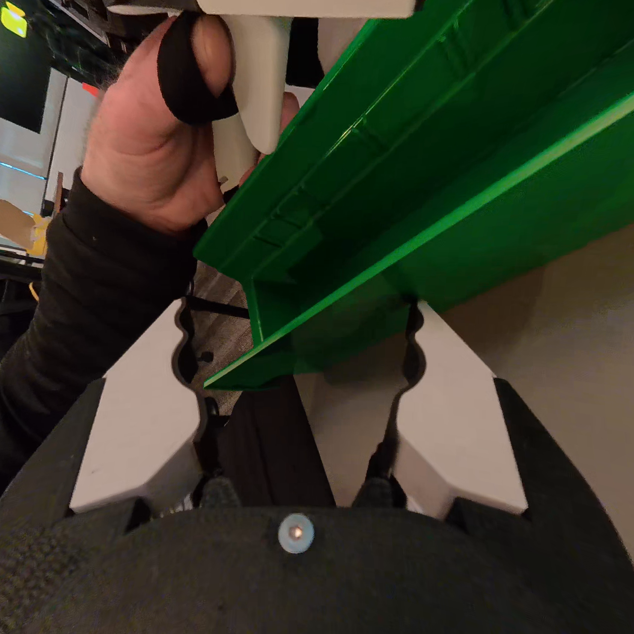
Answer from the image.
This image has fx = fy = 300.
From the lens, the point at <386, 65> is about 13.6 centimetres away.
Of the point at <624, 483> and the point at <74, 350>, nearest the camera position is the point at <624, 483>.
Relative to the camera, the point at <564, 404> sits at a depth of 14.7 centimetres.
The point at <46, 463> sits 5.9 centimetres from the camera.
